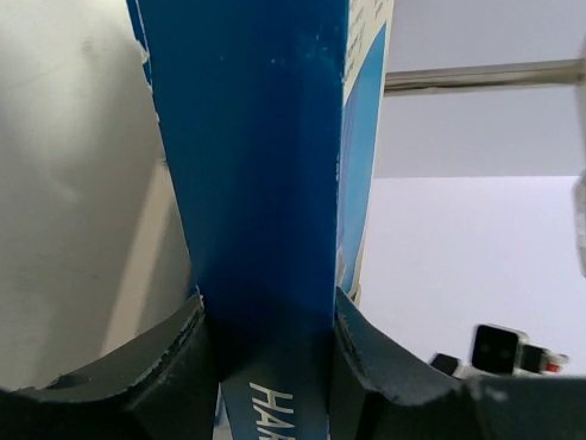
1. For my depth test, please say which of point column 131, row 51 and point column 55, row 252 is the farther object.
I think point column 131, row 51.
2. Between point column 93, row 226 and point column 33, row 306, which is nearer the lens?
Point column 33, row 306 is in front.
3. Point column 520, row 412: less than 2 inches from camera? Answer yes or no.
yes
4. So how far away from us is point column 117, row 343 in this picture? Round it.
It's roughly 8 inches from the lens.
5. Please report the distance between the lens and point column 117, row 171. Round it.
It's about 12 inches away.
6. If I drew a straight line from point column 93, row 226 to point column 131, row 51, how long would it be? Round it.
That's roughly 5 inches.
7. Checking: how far is point column 117, row 171 from point column 117, row 343? Round it.
Approximately 5 inches.
